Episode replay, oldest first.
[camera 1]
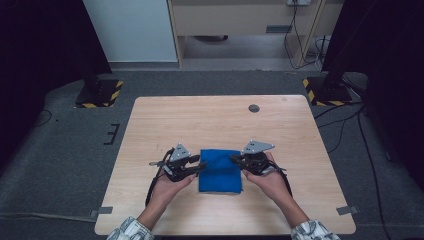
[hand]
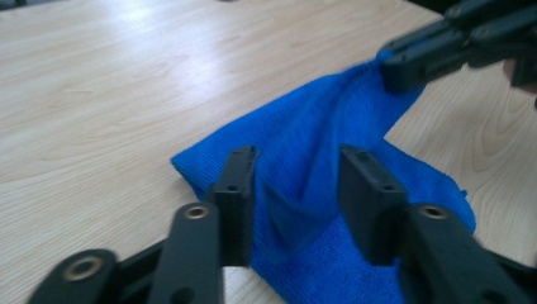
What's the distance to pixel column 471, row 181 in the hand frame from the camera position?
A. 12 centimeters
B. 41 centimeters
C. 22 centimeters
C. 22 centimeters
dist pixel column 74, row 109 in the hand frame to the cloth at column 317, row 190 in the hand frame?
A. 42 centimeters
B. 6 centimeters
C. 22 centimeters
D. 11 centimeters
C. 22 centimeters
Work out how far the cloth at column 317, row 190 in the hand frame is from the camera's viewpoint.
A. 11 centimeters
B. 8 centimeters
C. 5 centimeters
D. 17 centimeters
A. 11 centimeters
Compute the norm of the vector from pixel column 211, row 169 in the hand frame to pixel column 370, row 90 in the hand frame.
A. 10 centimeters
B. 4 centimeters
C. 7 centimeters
A. 10 centimeters
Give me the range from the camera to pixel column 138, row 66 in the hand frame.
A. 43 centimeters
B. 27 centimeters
B. 27 centimeters
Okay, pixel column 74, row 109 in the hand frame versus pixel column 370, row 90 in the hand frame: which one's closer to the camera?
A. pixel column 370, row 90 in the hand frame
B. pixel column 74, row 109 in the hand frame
A. pixel column 370, row 90 in the hand frame
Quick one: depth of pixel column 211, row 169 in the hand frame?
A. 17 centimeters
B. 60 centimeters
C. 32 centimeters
A. 17 centimeters
